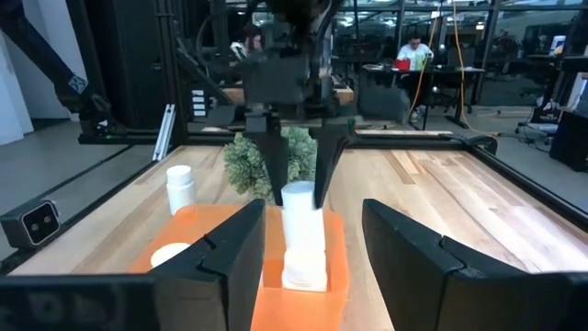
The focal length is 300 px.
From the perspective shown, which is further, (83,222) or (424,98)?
(424,98)

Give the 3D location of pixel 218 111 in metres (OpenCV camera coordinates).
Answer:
(-0.071, -0.052, 0.289)

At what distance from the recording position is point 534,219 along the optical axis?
1.456ft

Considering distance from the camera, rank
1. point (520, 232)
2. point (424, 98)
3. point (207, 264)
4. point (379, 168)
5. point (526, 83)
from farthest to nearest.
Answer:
point (526, 83)
point (424, 98)
point (379, 168)
point (520, 232)
point (207, 264)

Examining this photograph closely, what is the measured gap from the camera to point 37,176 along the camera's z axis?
2793 mm

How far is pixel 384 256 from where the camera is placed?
0.289ft

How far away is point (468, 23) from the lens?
358.8 centimetres

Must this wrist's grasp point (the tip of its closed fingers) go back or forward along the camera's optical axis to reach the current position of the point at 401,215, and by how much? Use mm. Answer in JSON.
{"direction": "back", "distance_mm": 19}

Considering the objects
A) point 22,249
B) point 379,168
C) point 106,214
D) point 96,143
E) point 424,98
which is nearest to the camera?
point 22,249

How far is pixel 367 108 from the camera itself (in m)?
0.237

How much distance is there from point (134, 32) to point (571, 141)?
4.421 m

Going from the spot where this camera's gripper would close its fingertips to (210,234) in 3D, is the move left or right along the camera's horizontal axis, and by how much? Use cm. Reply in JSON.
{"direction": "left", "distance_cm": 3.1}

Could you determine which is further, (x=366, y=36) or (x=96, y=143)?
(x=366, y=36)

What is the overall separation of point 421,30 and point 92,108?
393.5cm

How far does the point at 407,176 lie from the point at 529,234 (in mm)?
226

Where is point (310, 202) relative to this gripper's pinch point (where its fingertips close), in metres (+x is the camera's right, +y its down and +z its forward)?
(0.007, 0.016, 0.165)

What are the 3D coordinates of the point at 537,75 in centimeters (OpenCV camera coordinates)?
(309.4, -112.9, 373.5)

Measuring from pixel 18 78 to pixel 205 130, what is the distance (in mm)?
4618

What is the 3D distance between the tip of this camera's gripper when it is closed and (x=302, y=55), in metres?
0.150

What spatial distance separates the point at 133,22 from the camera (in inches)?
115.91

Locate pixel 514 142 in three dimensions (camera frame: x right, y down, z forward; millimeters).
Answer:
(2674, -269, 3549)

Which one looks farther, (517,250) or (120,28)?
(120,28)

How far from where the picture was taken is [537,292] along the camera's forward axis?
0.134 ft

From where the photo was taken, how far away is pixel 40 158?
3.230 metres

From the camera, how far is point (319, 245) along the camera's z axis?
262mm

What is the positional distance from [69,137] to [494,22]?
5.594m

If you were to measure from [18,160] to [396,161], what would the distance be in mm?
4031
